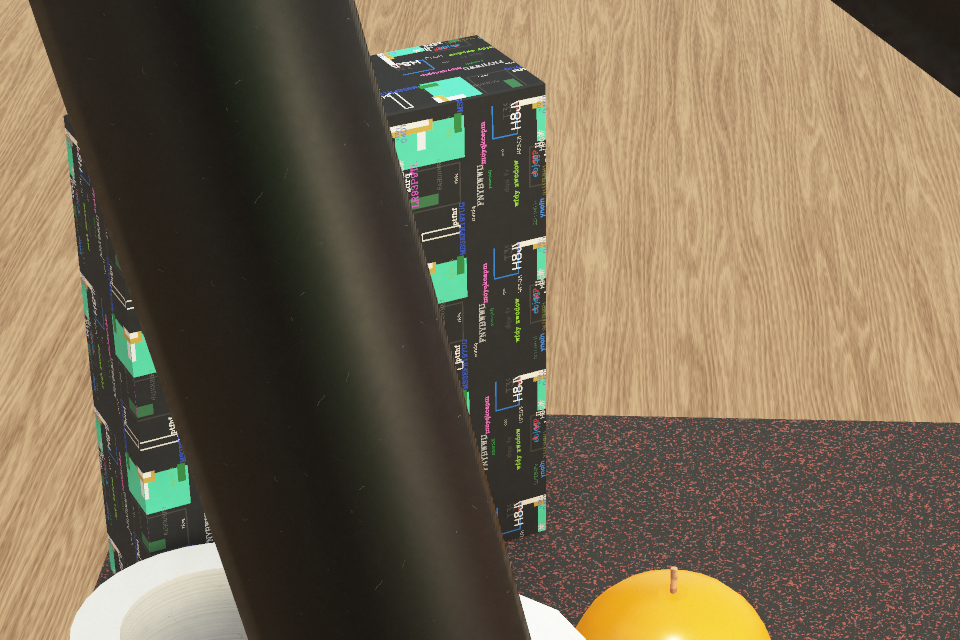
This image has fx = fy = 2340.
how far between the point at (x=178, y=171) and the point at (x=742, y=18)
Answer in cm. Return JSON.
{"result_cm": 281.4}
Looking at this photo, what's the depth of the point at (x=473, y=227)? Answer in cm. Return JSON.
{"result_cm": 92.5}
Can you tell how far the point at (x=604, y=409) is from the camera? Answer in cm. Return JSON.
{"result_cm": 232.4}
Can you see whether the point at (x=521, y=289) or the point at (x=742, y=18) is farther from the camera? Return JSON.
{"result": "point at (x=742, y=18)"}
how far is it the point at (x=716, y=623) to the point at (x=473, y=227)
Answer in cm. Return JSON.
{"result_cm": 19.2}
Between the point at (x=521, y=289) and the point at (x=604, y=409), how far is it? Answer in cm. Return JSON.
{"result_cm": 138.3}
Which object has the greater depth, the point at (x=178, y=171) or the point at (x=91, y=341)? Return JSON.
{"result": "point at (x=91, y=341)"}
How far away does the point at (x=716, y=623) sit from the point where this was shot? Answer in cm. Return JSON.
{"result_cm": 83.3}
